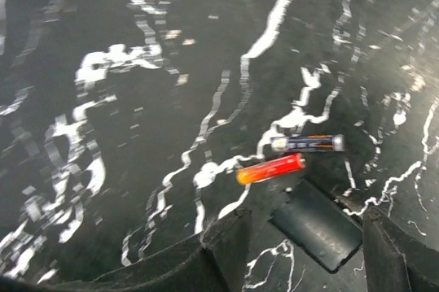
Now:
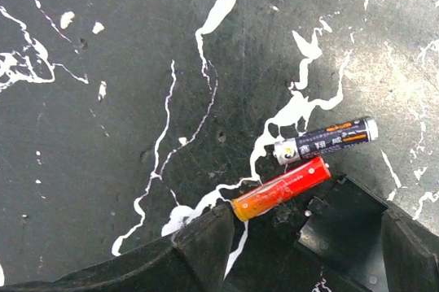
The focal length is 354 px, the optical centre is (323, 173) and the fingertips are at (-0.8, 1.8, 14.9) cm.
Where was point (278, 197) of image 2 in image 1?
[267, 173]
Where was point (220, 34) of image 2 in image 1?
[257, 60]
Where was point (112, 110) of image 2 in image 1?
[184, 93]
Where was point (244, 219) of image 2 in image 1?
[245, 181]
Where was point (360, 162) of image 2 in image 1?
[329, 164]
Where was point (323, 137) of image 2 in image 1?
[305, 141]
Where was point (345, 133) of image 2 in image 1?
[319, 141]
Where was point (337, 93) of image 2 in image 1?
[323, 114]
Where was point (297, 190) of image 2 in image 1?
[281, 172]
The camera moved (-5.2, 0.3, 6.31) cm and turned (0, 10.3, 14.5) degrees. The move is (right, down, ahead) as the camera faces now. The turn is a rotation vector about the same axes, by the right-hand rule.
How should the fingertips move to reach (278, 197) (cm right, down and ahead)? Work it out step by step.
In image 1: (267, 173)
Lens distortion: small
Without the rotation = (267, 173) rotated by (0, -10.3, -14.5) degrees = (202, 196)
Disparity in x = 202 - 278 = -76 px
Pixels from centre = 202 - 323 = -121 px
Depth = (focal length * move right - pixels from centre * move ahead) / disparity = (354 * (-5.2) - (-121) * 6.31) / (-76) = (-1840.8 - (-763.51)) / (-76) = -1077.29 / (-76) = 14.2 cm
Right of the camera = (x - centre x) * depth / focal length = (278 - 323) * 14.2 / 354 = -1.8 cm
Down from the camera = (y - centre y) * depth / focal length = (197 - 173) * 14.2 / 354 = 1.0 cm
Offset = (right, down, depth) - fingertips = (-1.8, 1.0, 14.2) - (-0.8, 1.8, 14.9) = (-1.0, -0.8, -0.7) cm
Would the fingertips close on that exact spot? maybe
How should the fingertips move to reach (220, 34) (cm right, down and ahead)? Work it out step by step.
In image 1: (257, 60)
Lens distortion: small
Without the rotation = (257, 60) rotated by (0, -10.3, -14.5) degrees = (160, 83)
Disparity in x = 160 - 220 = -60 px
Pixels from centre = 160 - 323 = -163 px
Depth = (focal length * move right - pixels from centre * move ahead) / disparity = (354 * (-5.2) - (-163) * 6.31) / (-60) = (-1840.8 - (-1028.53)) / (-60) = -812.27 / (-60) = 13.5 cm
Right of the camera = (x - centre x) * depth / focal length = (220 - 323) * 13.5 / 354 = -3.9 cm
Down from the camera = (y - centre y) * depth / focal length = (34 - 173) * 13.5 / 354 = -5.3 cm
Offset = (right, down, depth) - fingertips = (-3.9, -5.3, 13.5) - (-0.8, 1.8, 14.9) = (-3.1, -7.1, -1.4) cm
Would the fingertips close on that exact spot? no
